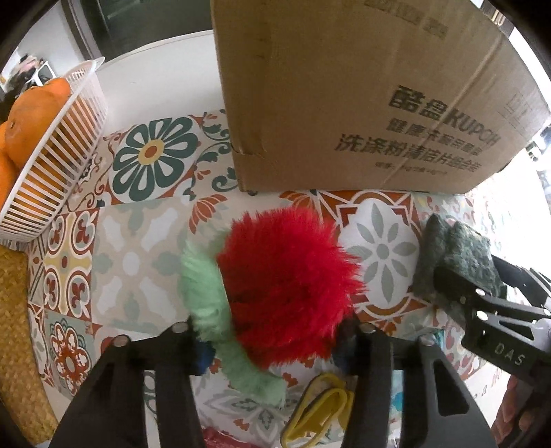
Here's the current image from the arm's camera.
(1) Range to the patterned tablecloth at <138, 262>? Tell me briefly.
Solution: About 0.132 m.
